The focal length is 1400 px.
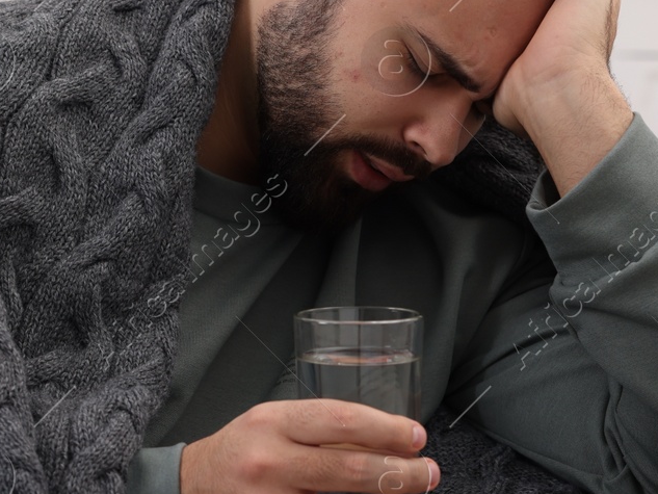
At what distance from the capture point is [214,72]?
1.17 meters

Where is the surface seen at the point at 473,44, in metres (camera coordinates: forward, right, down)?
(1.21, 0.12, -0.17)

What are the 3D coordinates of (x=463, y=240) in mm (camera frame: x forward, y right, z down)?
(1253, 117, -5)

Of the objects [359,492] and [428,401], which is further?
[428,401]

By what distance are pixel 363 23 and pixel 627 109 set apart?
233 millimetres

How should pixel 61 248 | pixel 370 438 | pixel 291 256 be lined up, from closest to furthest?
pixel 370 438, pixel 61 248, pixel 291 256

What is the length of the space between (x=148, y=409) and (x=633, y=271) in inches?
15.0

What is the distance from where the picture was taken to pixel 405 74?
1.21 m

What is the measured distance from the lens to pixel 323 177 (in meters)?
1.22

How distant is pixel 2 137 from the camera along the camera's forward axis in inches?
43.3

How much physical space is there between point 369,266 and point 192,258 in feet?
0.55

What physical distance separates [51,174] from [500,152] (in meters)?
0.41

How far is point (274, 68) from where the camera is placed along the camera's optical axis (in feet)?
4.12

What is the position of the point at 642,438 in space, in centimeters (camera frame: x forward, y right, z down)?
(112, 24, 15)

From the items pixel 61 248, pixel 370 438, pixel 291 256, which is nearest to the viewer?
pixel 370 438

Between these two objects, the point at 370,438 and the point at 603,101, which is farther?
the point at 603,101

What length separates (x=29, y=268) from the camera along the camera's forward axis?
1.08 metres

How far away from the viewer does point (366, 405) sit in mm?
951

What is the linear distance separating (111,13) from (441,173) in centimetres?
33

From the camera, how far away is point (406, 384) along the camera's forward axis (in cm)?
97

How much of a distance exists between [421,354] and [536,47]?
0.32m

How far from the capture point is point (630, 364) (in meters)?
1.11

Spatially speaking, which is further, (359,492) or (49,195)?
(49,195)
